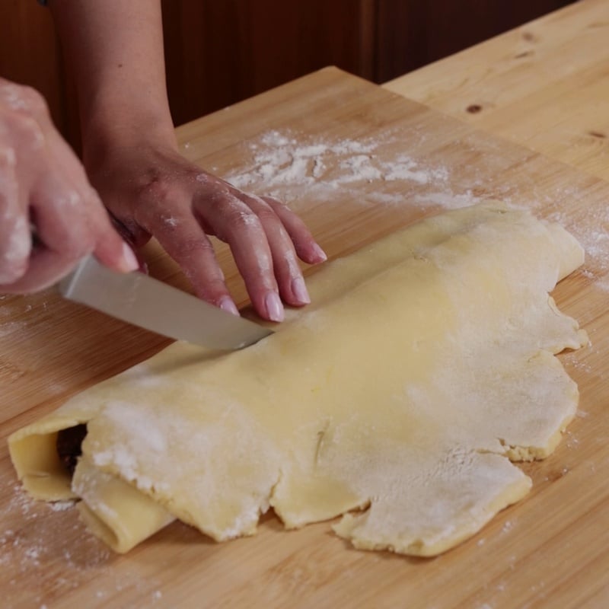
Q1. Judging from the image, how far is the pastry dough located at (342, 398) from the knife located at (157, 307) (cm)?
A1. About 13.7 centimeters.

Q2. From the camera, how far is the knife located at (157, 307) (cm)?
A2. That's 89.9 centimeters.

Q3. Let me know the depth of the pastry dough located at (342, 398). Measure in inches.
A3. 37.4 inches, roughly.

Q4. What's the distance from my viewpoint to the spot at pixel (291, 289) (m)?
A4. The depth is 1.005 meters.

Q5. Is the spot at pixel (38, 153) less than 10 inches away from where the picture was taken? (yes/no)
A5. No

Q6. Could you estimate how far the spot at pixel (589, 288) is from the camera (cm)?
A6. 107.9 centimeters, roughly.

